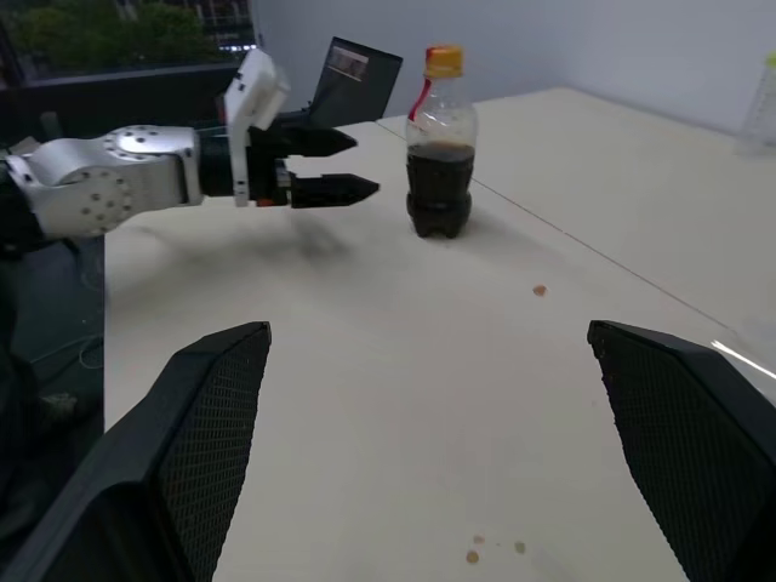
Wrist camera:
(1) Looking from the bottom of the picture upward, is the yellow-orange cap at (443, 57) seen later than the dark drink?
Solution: yes
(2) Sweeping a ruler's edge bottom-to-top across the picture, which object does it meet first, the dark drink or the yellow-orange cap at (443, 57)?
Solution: the dark drink
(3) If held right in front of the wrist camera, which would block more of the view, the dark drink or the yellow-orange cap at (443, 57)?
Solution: the dark drink
